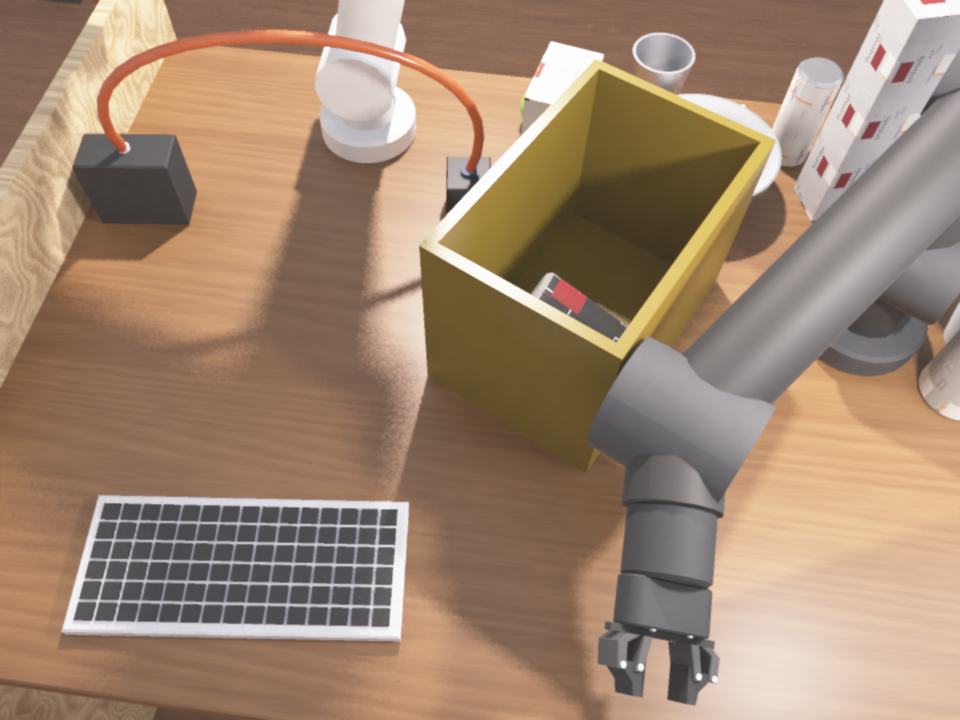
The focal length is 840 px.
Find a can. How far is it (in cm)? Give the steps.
Position in the image: (806, 108)
Endpoints: (783, 102), (822, 120)
Span in pixels = √((822 - 783)² + (120 - 102)²) = 43 px
Actual span ≈ 5.1 cm
Depth = focal length × actual span / span in pixels = 840 × 5.1 / 43 = 99.6 cm
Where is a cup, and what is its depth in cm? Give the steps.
Position in the image: (663, 59)
Endpoints: (634, 46), (688, 70)
Span in pixels = √((688 - 634)² + (70 - 46)²) = 59 px
Actual span ≈ 7.7 cm
Depth = focal length × actual span / span in pixels = 840 × 7.7 / 59 = 109.6 cm
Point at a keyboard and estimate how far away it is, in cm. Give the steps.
Position in the image: (242, 569)
Endpoints: (80, 564), (404, 571)
Span in pixels = √((404 - 80)² + (571 - 564)²) = 324 px
Actual span ≈ 30.0 cm
Depth = focal length × actual span / span in pixels = 840 × 30.0 / 324 = 77.8 cm
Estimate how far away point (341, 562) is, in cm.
77.9
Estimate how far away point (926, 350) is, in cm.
93.7
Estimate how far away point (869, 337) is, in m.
0.901
